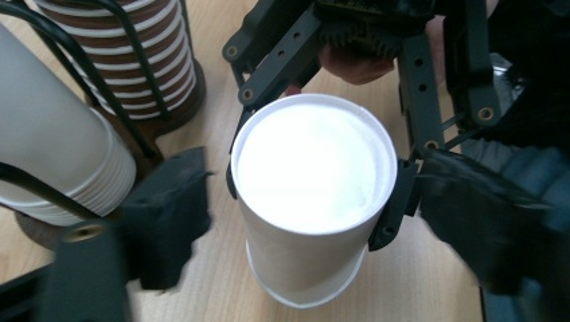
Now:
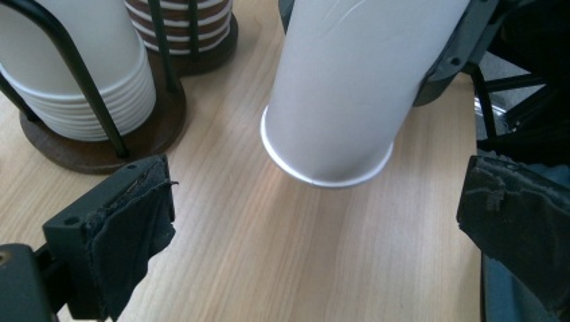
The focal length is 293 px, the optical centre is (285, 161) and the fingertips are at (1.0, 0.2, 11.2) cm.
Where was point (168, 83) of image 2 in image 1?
[144, 151]
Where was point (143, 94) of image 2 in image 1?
[120, 174]
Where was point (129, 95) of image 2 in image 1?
[106, 182]
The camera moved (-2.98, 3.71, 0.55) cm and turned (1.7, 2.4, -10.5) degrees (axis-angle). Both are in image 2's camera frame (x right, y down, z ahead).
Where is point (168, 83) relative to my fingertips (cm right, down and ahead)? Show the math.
Match in image 1: (144, 151)
Lens distortion: small
Corrected for the turn = (144, 151) rotated by (-1.7, -2.4, 10.5) degrees = (132, 132)
Parallax in y = 132 - 83 = 49 px
Pixels from centre = 132 - 161 = -29 px
Depth = (focal length × move down - pixels from centre × move ahead) / parallax = (293 × 3.71 - (-29) × 0.55) / 49 = (1087.03 - (-15.95)) / 49 = 1102.98 / 49 = 22.5 cm
Right of the camera = (x - centre x) × depth / focal length = (168 - 285) × 22.5 / 293 = -9.0 cm
Down from the camera = (y - centre y) × depth / focal length = (83 - 161) × 22.5 / 293 = -6.0 cm
Offset = (right, down, depth) - fingertips = (-9.0, -6.0, 22.5) - (1.0, 0.2, 11.2) = (-10.0, -6.2, 11.3) cm
If I closed now, would that point be between the fingertips? no
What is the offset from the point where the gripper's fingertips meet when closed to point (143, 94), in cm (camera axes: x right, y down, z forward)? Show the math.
Match in image 1: (120, 174)
Lens distortion: small
Corrected for the turn = (120, 174) rotated by (-1.7, -2.4, 10.5) degrees = (103, 151)
Parallax in y = 151 - 94 = 57 px
Pixels from centre = 151 - 161 = -10 px
Depth = (focal length × move down - pixels from centre × move ahead) / parallax = (293 × 3.71 - (-10) × 0.55) / 57 = (1087.03 - (-5.5)) / 57 = 1092.53 / 57 = 19.2 cm
Right of the camera = (x - centre x) × depth / focal length = (143 - 285) × 19.2 / 293 = -9.3 cm
Down from the camera = (y - centre y) × depth / focal length = (94 - 161) × 19.2 / 293 = -4.4 cm
Offset = (right, down, depth) - fingertips = (-9.3, -4.4, 19.2) - (1.0, 0.2, 11.2) = (-10.3, -4.6, 8.0) cm
If I closed now, would that point be between the fingertips? no
